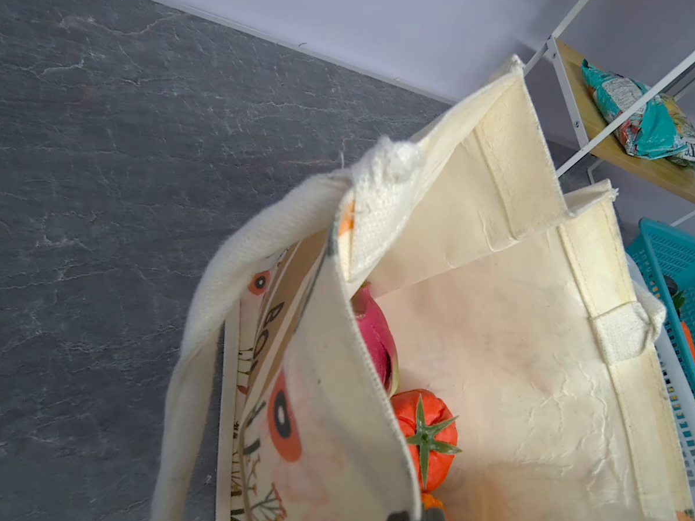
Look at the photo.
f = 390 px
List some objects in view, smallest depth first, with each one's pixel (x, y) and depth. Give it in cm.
1. red tomato: [426, 422]; 30.3 cm
2. teal snack bag: [651, 133]; 54.5 cm

